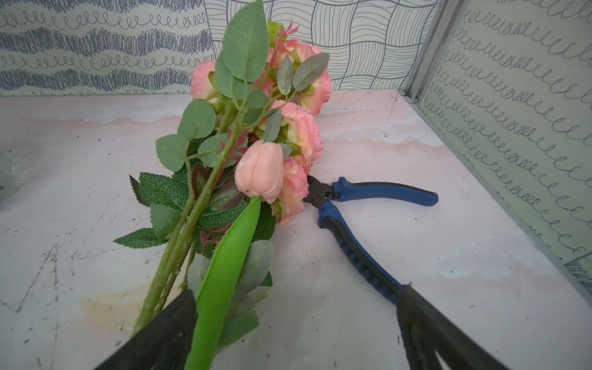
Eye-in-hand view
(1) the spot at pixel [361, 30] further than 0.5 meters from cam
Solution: No
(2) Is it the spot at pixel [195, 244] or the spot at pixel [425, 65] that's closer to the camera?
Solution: The spot at pixel [195, 244]
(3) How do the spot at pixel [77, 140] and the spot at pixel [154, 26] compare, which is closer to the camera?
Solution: The spot at pixel [77, 140]
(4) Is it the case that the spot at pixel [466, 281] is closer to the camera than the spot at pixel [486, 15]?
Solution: Yes
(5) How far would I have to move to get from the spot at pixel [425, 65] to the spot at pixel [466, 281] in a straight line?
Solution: ~0.370 meters
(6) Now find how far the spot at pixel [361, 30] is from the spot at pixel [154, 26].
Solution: ~0.341 meters
